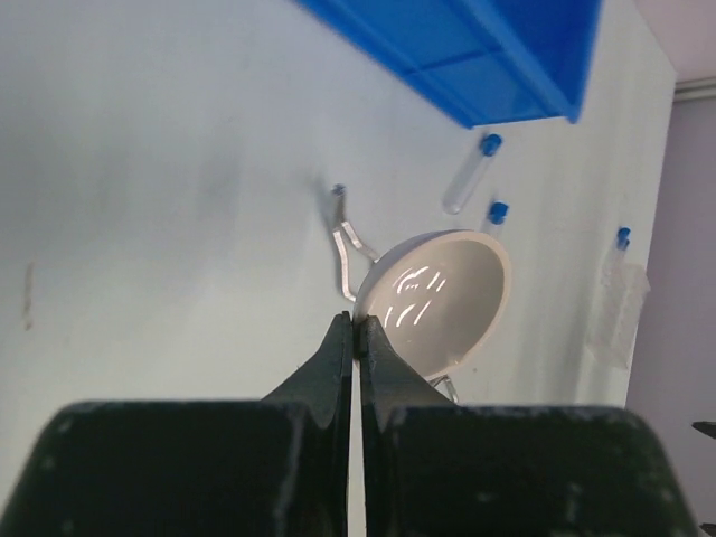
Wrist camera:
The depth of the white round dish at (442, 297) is 17 cm.
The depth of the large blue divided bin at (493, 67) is 25 cm.
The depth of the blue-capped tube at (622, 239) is 62 cm.
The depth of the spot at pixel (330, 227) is 26 cm.
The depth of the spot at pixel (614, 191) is 59 cm.
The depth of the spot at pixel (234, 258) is 22 cm.
